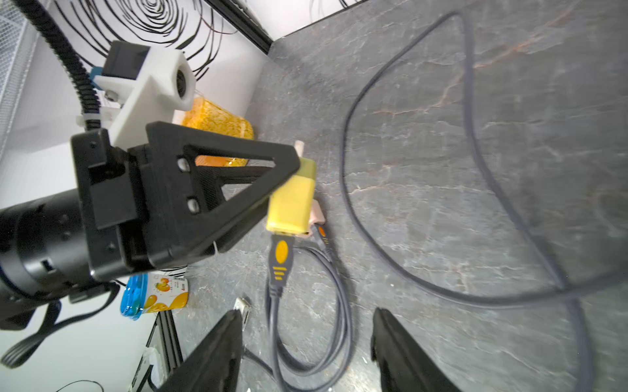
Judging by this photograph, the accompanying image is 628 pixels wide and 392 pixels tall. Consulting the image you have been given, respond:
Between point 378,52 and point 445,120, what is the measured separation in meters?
0.147

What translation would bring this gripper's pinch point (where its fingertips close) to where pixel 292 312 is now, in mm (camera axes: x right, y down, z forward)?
(-20, 92, 191)

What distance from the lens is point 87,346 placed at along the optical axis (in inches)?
21.17

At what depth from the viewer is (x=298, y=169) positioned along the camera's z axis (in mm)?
137

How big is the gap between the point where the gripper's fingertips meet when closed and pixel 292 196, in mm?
66

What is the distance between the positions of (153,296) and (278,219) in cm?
49.1

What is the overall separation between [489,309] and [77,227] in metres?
0.261

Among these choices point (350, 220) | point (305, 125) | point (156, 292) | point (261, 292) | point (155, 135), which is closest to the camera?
point (155, 135)

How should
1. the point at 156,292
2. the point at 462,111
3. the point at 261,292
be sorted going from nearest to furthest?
1. the point at 462,111
2. the point at 261,292
3. the point at 156,292

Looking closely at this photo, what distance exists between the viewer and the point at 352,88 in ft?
1.039

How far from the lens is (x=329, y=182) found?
0.301 metres

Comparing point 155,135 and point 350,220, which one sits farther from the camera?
point 350,220

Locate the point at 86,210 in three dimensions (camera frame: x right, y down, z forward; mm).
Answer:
(-94, 6, 93)

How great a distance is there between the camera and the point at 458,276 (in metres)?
0.177

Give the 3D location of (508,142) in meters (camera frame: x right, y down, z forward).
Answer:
(0.162, -0.040, 0.176)

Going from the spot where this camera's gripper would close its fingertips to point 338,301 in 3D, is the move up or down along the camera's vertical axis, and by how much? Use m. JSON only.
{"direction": "down", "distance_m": 0.057}

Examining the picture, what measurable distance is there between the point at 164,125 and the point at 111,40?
52.9cm

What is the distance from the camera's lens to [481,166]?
0.606ft

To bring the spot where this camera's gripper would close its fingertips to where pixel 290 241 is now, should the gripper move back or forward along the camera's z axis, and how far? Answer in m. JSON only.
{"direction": "forward", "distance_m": 0.055}

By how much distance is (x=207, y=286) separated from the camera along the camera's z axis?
18.55 inches

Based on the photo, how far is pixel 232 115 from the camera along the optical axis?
471 millimetres

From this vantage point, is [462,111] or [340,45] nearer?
[462,111]

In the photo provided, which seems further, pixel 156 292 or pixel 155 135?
pixel 156 292

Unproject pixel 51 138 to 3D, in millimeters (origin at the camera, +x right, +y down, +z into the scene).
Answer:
(-497, -102, 425)

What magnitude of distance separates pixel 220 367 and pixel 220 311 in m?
0.399

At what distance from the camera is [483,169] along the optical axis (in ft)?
0.601

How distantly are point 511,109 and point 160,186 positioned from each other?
0.845 ft
